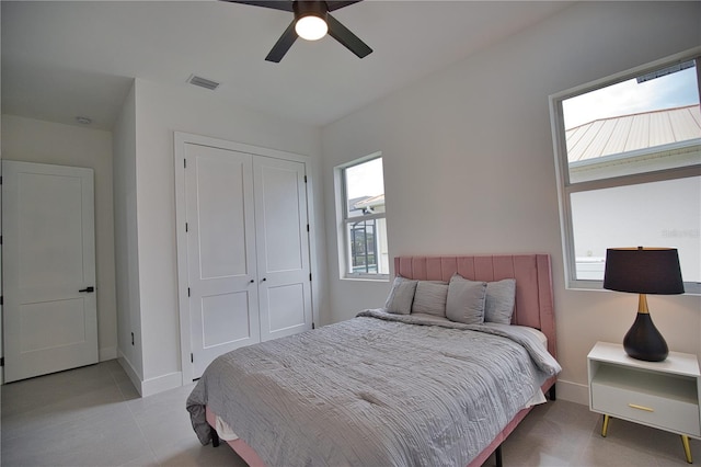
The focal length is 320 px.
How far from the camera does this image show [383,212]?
3900mm

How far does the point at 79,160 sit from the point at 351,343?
161 inches

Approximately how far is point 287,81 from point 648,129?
9.92 ft

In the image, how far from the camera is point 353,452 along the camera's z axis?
110 cm

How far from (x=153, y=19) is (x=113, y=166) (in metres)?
2.55

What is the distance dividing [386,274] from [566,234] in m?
1.94

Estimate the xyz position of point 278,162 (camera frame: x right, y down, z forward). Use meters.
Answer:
(-0.91, -0.89, 4.05)

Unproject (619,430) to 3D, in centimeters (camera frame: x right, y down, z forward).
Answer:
(168, 123, 200)

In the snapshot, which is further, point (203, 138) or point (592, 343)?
point (203, 138)

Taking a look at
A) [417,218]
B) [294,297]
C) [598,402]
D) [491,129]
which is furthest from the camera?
[294,297]

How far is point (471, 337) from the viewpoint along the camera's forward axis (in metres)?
2.15

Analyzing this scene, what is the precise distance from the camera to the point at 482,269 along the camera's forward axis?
2.81m

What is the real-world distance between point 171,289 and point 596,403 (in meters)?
3.47

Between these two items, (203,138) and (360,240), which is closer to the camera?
(203,138)

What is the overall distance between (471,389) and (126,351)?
380 centimetres

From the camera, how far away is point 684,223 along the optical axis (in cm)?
208

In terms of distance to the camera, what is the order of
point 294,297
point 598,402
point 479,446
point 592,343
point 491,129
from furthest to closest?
point 294,297 → point 491,129 → point 592,343 → point 598,402 → point 479,446

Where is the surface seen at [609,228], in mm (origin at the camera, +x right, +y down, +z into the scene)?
(1901, -36, 2354)

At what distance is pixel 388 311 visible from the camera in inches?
119

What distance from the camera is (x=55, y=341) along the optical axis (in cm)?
359

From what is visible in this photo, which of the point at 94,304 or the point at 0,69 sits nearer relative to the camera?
the point at 0,69

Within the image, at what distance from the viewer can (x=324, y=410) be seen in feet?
4.28

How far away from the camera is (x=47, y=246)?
3.61 meters
